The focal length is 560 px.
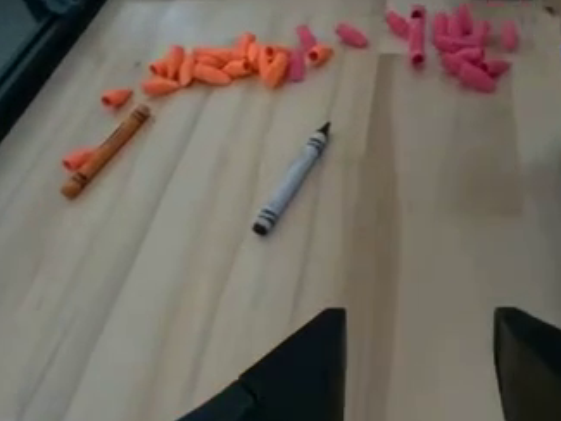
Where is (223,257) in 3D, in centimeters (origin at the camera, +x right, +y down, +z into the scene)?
(-2.9, 2.5, 30.6)

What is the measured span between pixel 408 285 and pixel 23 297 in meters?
0.201

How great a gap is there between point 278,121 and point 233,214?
0.264 feet

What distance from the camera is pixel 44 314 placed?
1.005ft

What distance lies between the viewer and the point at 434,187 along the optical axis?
30.9 centimetres

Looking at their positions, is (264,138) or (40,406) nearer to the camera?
(40,406)

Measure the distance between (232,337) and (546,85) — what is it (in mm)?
254

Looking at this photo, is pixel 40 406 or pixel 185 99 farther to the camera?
pixel 185 99

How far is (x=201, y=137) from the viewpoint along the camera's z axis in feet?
1.241

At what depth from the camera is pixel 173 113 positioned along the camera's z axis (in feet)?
1.315

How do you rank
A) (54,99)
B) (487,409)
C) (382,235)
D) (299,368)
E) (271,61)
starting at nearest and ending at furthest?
(299,368) < (487,409) < (382,235) < (271,61) < (54,99)

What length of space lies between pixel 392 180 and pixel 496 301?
0.097m

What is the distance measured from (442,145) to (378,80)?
7.9 centimetres

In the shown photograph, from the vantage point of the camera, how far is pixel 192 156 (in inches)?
14.43

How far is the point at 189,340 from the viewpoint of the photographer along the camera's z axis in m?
0.277

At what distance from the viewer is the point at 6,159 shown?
400 mm

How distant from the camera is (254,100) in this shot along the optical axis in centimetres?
39.3

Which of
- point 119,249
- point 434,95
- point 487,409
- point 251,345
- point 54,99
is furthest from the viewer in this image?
point 54,99

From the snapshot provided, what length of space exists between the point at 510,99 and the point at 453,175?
7.8 centimetres

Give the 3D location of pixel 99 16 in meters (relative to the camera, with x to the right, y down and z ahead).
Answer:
(-0.148, -0.162, 0.509)

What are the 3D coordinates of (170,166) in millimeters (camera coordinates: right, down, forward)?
(-66, -27, 364)

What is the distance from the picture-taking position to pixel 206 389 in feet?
0.844
